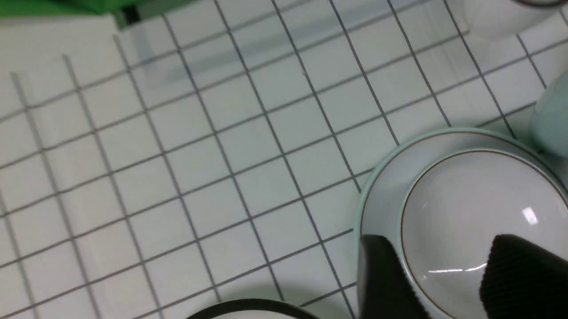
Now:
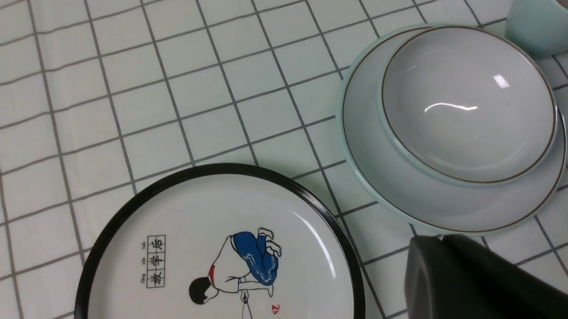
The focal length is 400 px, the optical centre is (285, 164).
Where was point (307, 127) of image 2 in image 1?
[325, 243]
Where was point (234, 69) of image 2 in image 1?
[248, 181]
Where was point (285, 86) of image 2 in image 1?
[300, 197]
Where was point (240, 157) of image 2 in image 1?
[260, 279]
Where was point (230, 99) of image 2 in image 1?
[246, 215]
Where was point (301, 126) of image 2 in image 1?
[319, 241]
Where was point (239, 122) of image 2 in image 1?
[257, 239]
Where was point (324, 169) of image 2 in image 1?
[344, 289]
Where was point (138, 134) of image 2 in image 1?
[159, 259]
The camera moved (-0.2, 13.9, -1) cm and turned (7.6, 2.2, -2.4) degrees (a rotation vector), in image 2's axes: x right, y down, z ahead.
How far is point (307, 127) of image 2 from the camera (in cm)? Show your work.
In image 1: (325, 243)
Lens distortion: small
Corrected for the turn = (325, 243) rotated by (-7.6, -2.2, 2.4) degrees = (306, 301)
Shift in y = 301 − 127 = 174 px
Pixels from centre = 301 − 164 = 137 px
Depth = (focal length × move down − pixels from centre × move ahead) / shift = (400 × 13.9 − 137 × (-1)) / 174 = (5560 − (-137)) / 174 = 5697 / 174 = 32.7 cm
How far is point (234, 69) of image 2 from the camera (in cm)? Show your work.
In image 1: (248, 181)
Lens distortion: small
Corrected for the turn = (248, 181) rotated by (-7.6, -2.2, 2.4) degrees = (230, 233)
Shift in y = 233 − 69 = 164 px
Pixels from centre = 233 − 164 = 69 px
Depth = (focal length × move down − pixels from centre × move ahead) / shift = (400 × 13.9 − 69 × (-1)) / 164 = (5560 − (-69)) / 164 = 5629 / 164 = 34.3 cm
